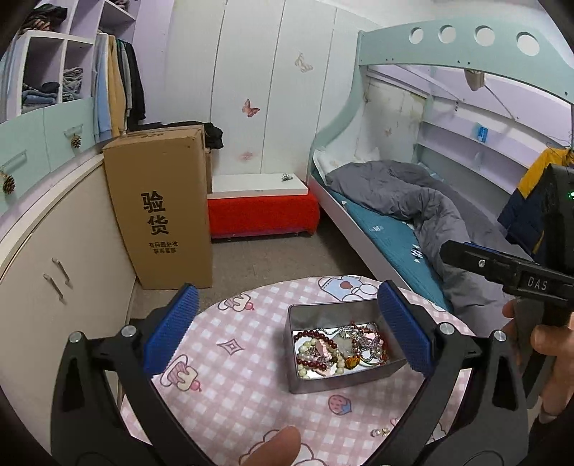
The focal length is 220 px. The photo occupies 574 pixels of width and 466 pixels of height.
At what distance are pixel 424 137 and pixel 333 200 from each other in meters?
1.358

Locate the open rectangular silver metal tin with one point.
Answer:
[333, 373]

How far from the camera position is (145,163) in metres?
0.732

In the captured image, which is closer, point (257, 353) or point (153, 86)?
point (257, 353)

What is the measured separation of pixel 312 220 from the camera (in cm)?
160.7

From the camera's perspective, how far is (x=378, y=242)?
3.281 ft

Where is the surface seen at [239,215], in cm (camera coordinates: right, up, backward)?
(-31.8, 3.6, -140.2)

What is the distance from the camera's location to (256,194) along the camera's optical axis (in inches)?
55.97

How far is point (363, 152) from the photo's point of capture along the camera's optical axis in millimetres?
1806

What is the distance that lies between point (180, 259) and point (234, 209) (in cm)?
48.1

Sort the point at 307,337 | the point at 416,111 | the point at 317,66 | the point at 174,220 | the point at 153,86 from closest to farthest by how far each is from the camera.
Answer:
1. the point at 307,337
2. the point at 174,220
3. the point at 153,86
4. the point at 317,66
5. the point at 416,111

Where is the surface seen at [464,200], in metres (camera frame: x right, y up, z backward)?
(1.155, 0.136, -1.123)

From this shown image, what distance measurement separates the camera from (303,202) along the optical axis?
1489 millimetres

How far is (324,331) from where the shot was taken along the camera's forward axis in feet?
0.920

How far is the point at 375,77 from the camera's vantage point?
1.427 meters

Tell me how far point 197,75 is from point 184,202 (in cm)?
93.6

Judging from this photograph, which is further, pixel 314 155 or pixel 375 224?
pixel 314 155

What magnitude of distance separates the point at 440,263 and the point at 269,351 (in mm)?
824
